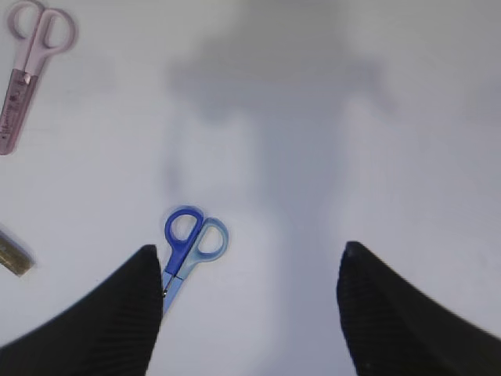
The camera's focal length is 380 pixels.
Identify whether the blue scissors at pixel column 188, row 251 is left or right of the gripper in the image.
left
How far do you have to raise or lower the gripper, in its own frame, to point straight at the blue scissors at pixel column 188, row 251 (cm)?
11.6 centimeters down
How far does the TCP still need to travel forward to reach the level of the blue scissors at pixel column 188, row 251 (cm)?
16.2 centimeters
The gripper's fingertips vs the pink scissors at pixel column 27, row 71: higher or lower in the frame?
lower
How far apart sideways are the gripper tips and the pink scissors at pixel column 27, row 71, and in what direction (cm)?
17.0 centimeters left
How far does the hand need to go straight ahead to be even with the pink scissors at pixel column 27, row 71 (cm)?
21.7 centimeters
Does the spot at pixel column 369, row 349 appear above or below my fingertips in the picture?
below
